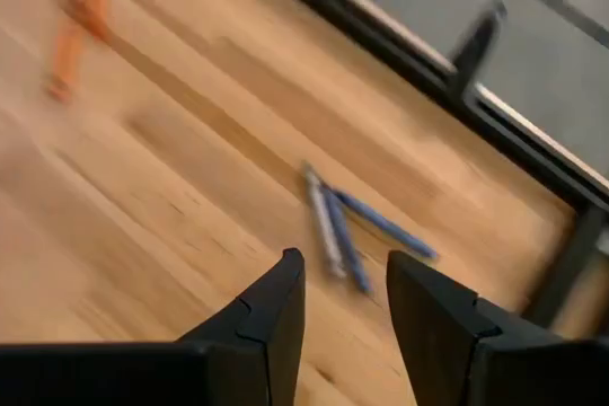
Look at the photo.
**Question:** Looking at the image, how far left or right of the fingertips is the orange crayon at (65, 56)? Answer in a sentence.
**Answer:** Seen from the wrist camera, the orange crayon at (65, 56) is offset from the fingertips by 21.2 cm left.

**Question:** Current distance from fingertips to the blue crayons at (343, 234)? Answer in a sentence.
**Answer:** The blue crayons at (343, 234) is located 16.6 cm from the end effector's fingertips.

**Question:** What's the approach-axis offset to the orange crayon at (65, 56) from the fingertips? Answer in a sentence.
**Answer:** Along the gripper's pointing direction, the orange crayon at (65, 56) lies ahead of the fingertips by 21.4 cm.

